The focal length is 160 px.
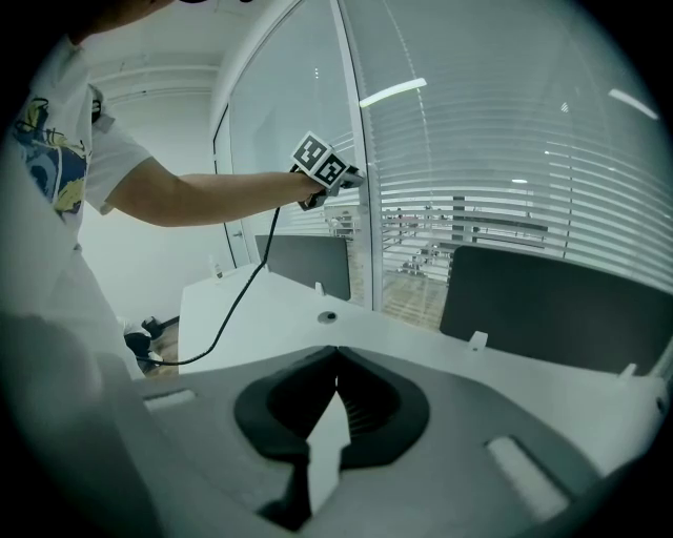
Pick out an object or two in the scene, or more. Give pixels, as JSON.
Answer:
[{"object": "blinds", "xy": [504, 158]}]

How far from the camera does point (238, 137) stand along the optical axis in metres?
0.88

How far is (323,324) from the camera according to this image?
0.47m

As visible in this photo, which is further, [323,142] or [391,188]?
[391,188]

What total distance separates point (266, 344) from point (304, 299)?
0.24m

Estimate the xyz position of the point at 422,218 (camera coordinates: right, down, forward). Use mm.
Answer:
(207, -122, 352)

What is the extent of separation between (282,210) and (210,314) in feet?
1.89

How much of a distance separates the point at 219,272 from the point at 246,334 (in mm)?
730

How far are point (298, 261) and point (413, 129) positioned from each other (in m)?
0.63

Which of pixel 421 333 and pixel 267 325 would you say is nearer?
pixel 421 333

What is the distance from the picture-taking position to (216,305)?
24.91 inches

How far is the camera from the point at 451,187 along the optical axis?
0.28 meters

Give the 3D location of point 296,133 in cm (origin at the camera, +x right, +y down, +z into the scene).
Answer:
(-16.8, -54.5, 52.3)

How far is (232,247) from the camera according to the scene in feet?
5.92

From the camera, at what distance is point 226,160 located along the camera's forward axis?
113.9 centimetres

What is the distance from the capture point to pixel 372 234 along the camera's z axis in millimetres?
456

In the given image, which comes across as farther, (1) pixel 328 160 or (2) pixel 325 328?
(2) pixel 325 328

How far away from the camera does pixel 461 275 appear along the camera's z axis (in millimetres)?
294
